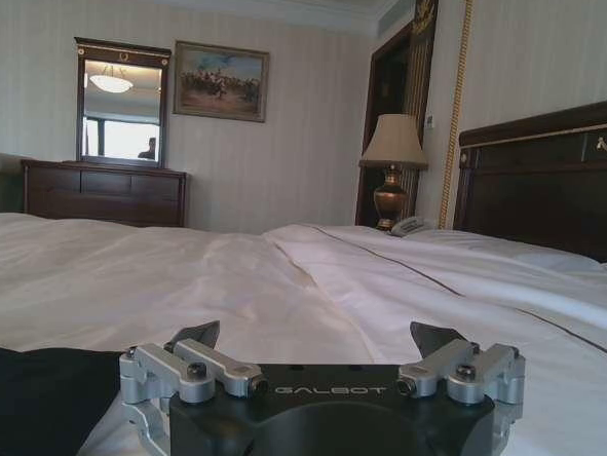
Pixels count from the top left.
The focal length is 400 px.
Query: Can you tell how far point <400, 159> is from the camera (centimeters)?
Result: approximately 242.5 cm
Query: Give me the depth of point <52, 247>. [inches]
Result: approximately 39.0 in
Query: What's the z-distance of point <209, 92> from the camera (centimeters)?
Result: approximately 355.4 cm
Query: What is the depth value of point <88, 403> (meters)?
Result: approximately 0.352 m
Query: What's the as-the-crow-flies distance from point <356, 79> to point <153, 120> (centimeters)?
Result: approximately 188.9 cm
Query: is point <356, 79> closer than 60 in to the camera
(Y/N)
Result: N
